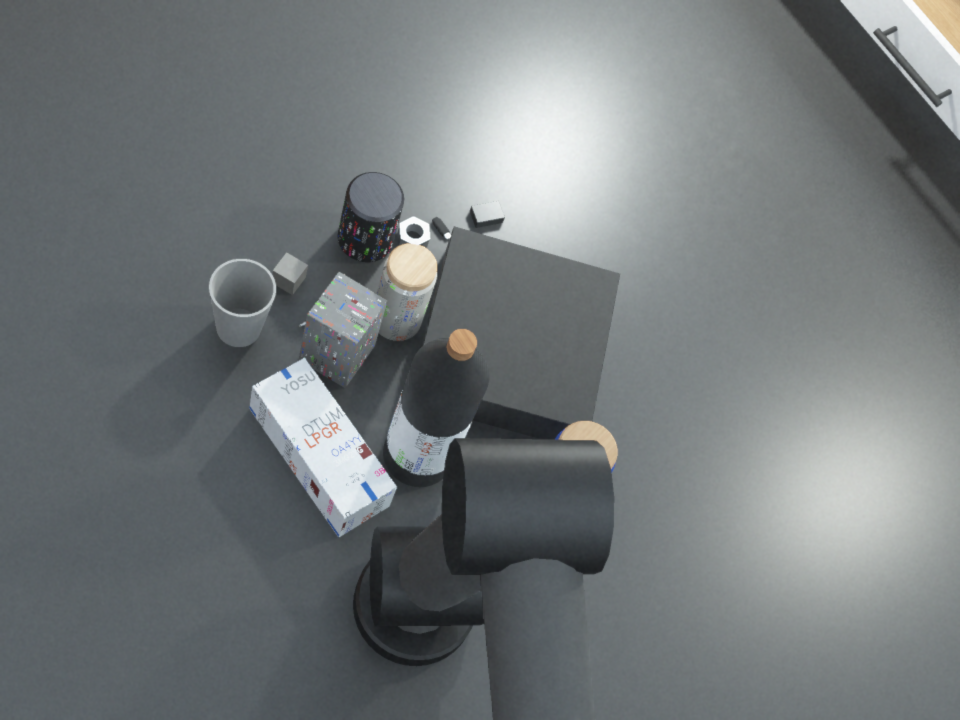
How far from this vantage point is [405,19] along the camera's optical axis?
7.038 feet

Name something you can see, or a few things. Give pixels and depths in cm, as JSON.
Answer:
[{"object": "block", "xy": [487, 214], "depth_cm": 200.6}, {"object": "bottle", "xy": [435, 407], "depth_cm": 162.6}]

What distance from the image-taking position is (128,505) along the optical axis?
68.84 inches

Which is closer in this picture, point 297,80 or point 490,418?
point 490,418

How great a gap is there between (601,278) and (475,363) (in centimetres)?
38.6

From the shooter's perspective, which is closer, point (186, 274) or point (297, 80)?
point (186, 274)

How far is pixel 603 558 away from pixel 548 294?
0.768 metres

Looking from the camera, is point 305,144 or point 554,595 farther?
point 305,144

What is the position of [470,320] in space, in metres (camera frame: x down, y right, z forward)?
(-0.050, -0.012, 1.874)

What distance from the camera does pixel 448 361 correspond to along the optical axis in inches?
62.63

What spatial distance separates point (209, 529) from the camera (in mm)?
1754

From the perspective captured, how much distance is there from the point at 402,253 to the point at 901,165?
837mm

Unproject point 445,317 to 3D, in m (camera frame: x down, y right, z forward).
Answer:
(-0.053, -0.043, 1.869)

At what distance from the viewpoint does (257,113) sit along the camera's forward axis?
6.645 feet

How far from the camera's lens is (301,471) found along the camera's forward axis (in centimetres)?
177.5

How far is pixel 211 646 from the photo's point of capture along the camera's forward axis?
1694 millimetres

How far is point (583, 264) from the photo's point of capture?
1.943 m

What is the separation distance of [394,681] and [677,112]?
3.085ft
